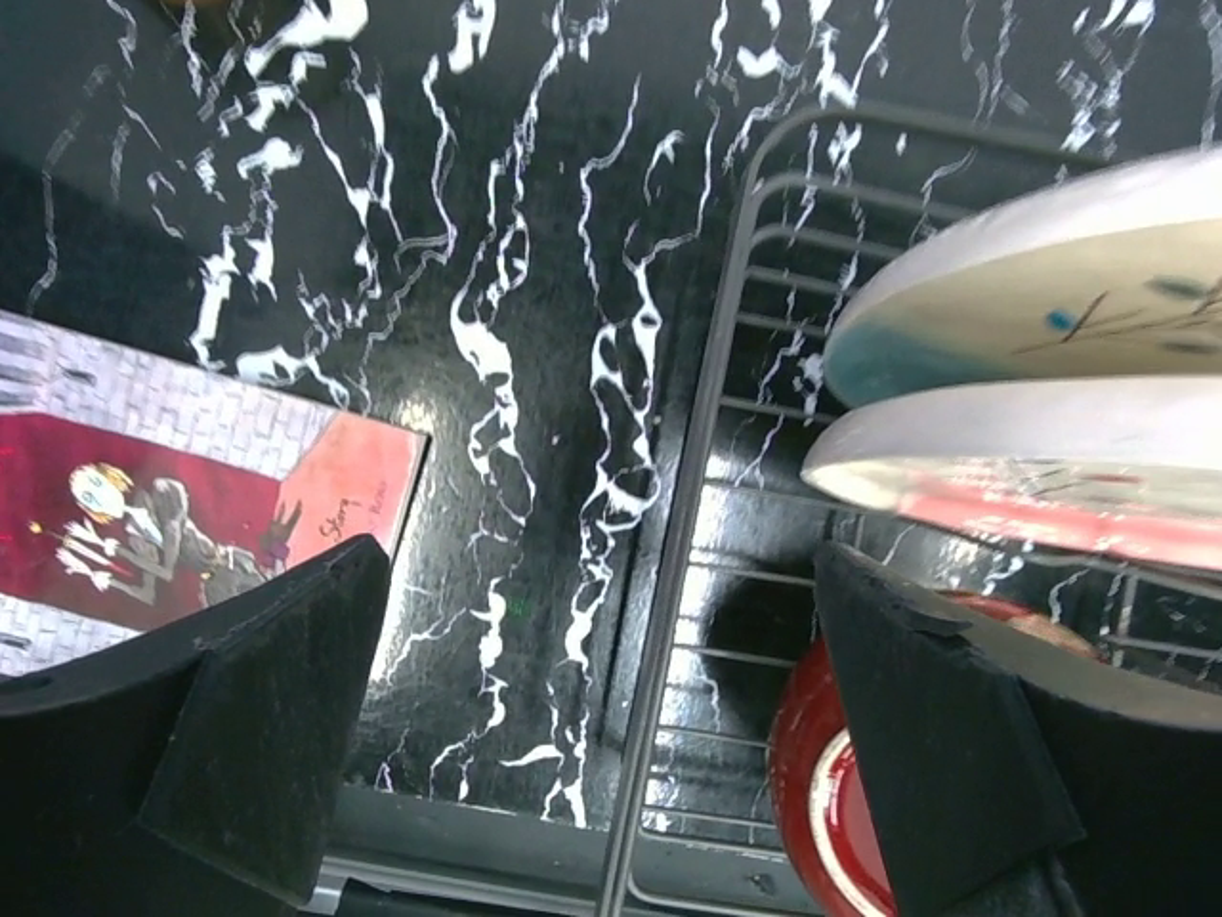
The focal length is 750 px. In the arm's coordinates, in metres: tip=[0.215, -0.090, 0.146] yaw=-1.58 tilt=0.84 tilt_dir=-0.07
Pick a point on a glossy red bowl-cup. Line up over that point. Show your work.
Glossy red bowl-cup: at (821, 807)
Going straight down, the gripper lands at: (582, 506)
Gap right in the picture: about 0.063 m
Gap up in the picture: about -0.073 m
Picture right, in the arm's axes = (cos(yaw), sin(yaw)) = (cos(-1.58), sin(-1.58)) = (-0.009, -1.000)
Picture up, in the arm's axes = (-sin(yaw), cos(yaw)) = (1.000, -0.009)
Move = gap right * picture right + gap up * picture up = 0.063 * (-0.009, -1.000) + (-0.073) * (1.000, -0.009) = (-0.074, -0.062) m
New position = tip + move = (0.215, -0.090) + (-0.074, -0.062) = (0.141, -0.152) m
Distance to move = sqrt((-0.074)^2 + (-0.062)^2) = 0.097 m
Lined up before moving (within 0.02 m)? 0.097 >= 0.02, so no
